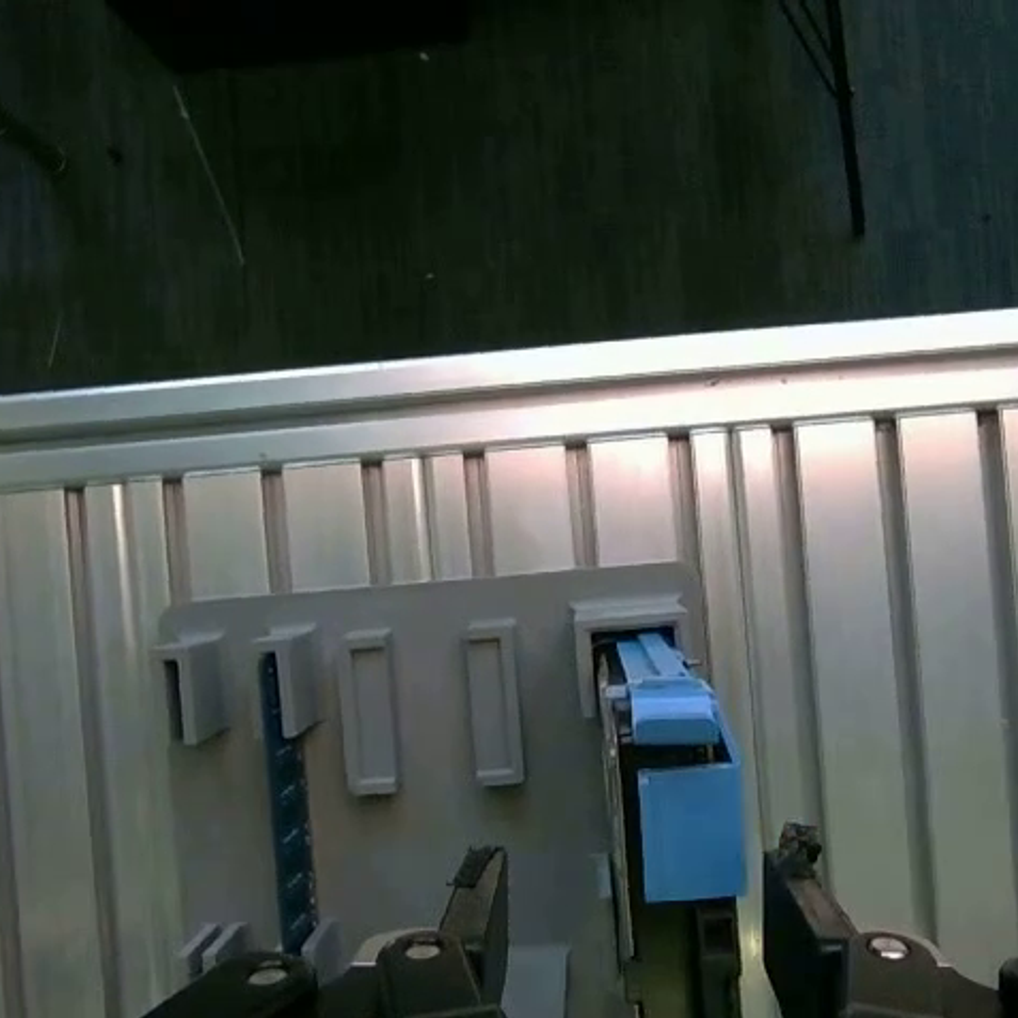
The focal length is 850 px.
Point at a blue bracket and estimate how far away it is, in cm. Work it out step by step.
Location: (690, 801)
Opposite edges: (639, 770), (739, 758)
Size in the image = √((739 - 639)² + (770 - 758)²) = 101 px
Real size ≈ 2.1 cm
Depth = focal length × real size / size in the image = 850 × 2.1 / 101 = 17.7 cm
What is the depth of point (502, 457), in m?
0.33
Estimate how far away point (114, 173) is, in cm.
114.4
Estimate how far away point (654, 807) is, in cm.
16.6
